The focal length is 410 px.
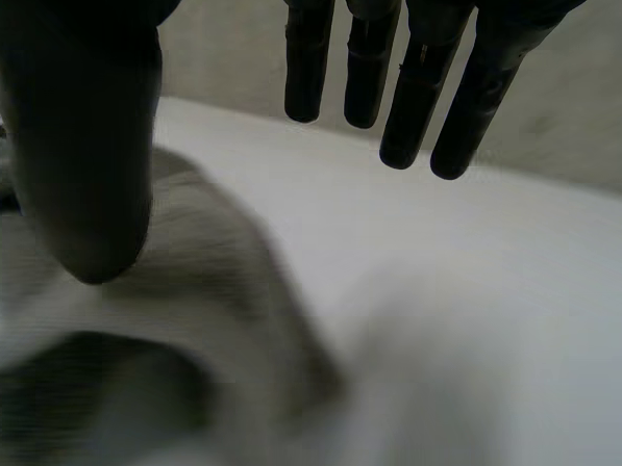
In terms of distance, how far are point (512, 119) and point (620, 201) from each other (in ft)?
0.550

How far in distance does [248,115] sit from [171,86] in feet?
0.795

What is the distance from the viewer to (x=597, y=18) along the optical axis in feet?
1.588

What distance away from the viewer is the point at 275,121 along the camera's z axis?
762 millimetres

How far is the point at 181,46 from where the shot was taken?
33.05 inches

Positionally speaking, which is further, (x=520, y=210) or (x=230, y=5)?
(x=230, y=5)

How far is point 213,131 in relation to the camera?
670 millimetres

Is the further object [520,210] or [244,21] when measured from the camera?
[244,21]

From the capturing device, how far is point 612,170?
53.1cm

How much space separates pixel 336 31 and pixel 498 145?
30.8 cm

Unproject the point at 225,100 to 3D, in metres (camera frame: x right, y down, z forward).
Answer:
(-0.175, -0.271, 0.830)

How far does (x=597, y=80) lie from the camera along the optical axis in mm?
505

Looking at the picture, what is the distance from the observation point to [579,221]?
1.514ft

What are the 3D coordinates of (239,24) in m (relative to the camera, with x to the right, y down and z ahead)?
(-0.133, -0.386, 0.747)

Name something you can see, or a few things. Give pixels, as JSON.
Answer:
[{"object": "towel", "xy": [177, 327]}]

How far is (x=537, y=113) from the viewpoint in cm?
55.1

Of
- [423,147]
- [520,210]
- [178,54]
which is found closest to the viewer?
[520,210]

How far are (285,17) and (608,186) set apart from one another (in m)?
0.550
